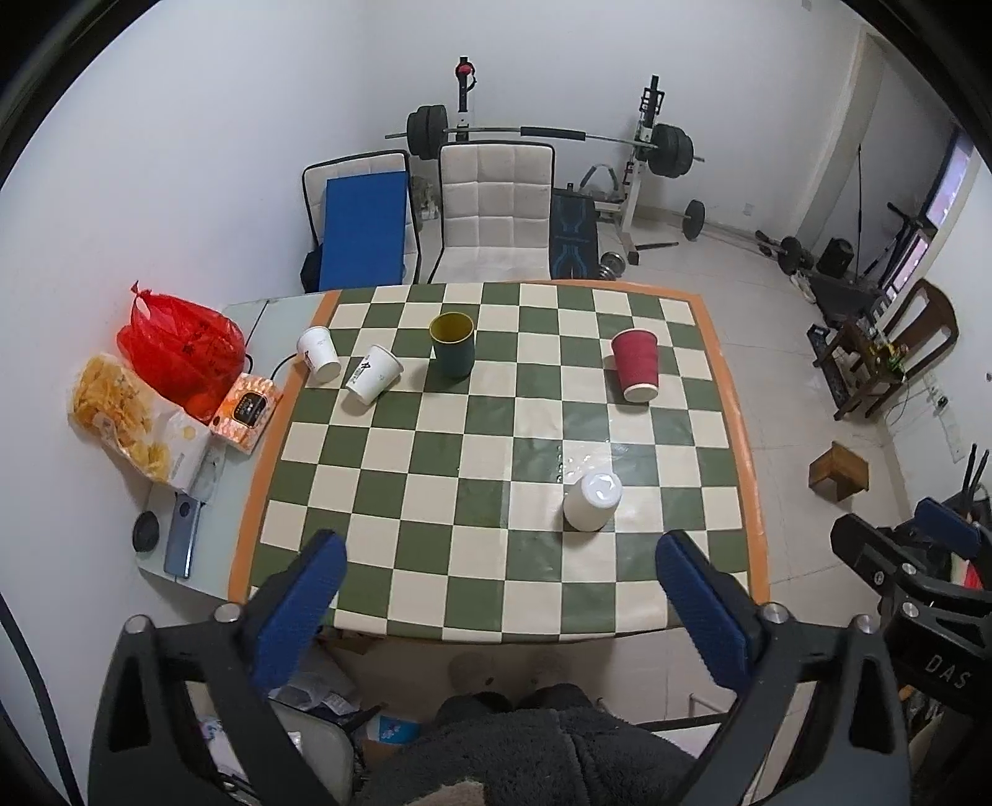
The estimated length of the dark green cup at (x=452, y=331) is 11.0 centimetres.
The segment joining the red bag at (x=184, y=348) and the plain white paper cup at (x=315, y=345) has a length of 26.8 centimetres.
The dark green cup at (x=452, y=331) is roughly 6.5 centimetres across.
